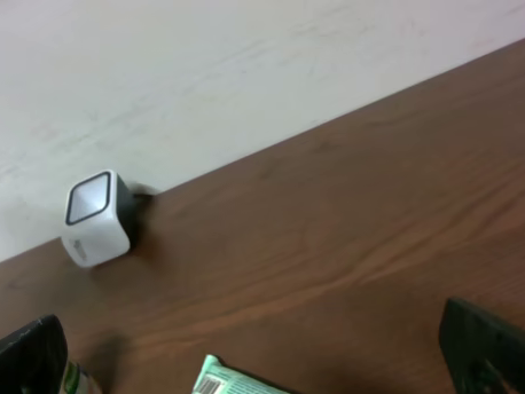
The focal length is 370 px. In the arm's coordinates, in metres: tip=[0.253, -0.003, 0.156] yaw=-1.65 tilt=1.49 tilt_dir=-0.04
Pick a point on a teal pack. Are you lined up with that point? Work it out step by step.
Teal pack: at (227, 393)
Going straight down, the gripper lands: below the image
Gap right in the image ≈ -0.072 m
Gap up in the image ≈ 0.089 m
Image right, in the arm's axes = (cos(yaw), sin(yaw)) = (cos(-1.65), sin(-1.65)) = (-0.079, -0.997)
Image up, in the arm's axes = (-sin(yaw), cos(yaw)) = (0.997, -0.079)
Move = gap right × image right + gap up × image up = -0.072 × (-0.079, -0.997) + 0.089 × (0.997, -0.079) = (0.094, 0.065) m
Goal = tip + move = (0.253, -0.003) + (0.094, 0.065) = (0.347, 0.062) m
Length of the move = √(0.094² + 0.065²) = 0.114 m
Lined up (within 0.02 m)? 0.114 ≥ 0.02, so no
